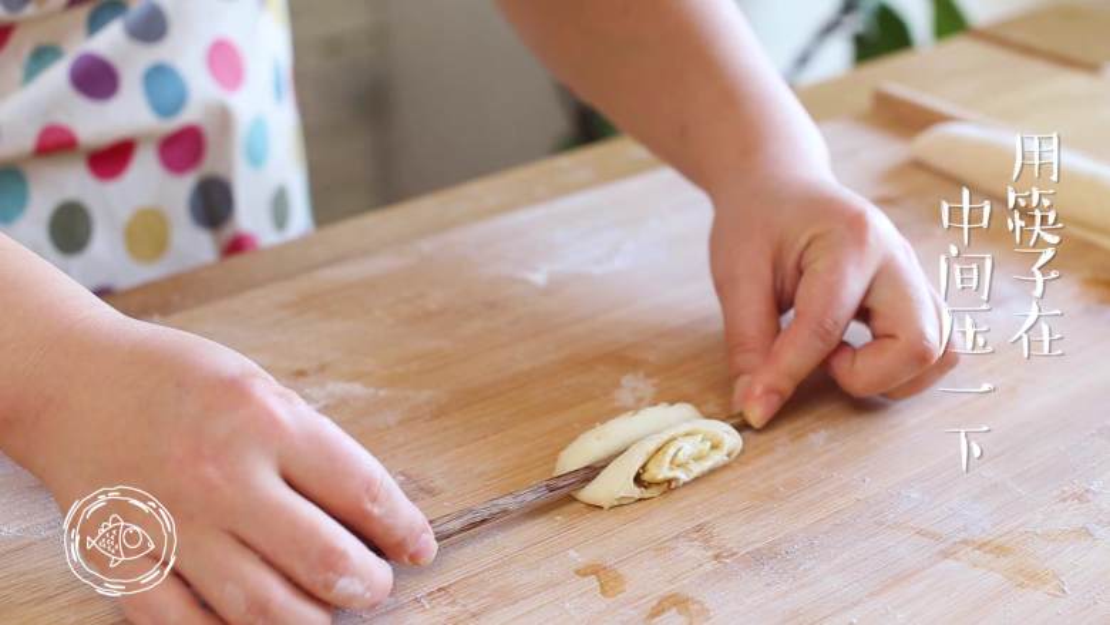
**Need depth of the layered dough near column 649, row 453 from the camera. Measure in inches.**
Around 29.7 in

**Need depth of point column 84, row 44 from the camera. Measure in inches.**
Around 34.9 in

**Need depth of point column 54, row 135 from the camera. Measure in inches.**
Around 34.7 in

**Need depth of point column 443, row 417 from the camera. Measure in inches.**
Around 31.4 in

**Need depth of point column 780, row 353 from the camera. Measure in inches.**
Around 31.5 in

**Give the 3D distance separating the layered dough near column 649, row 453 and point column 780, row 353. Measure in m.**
Around 0.082 m

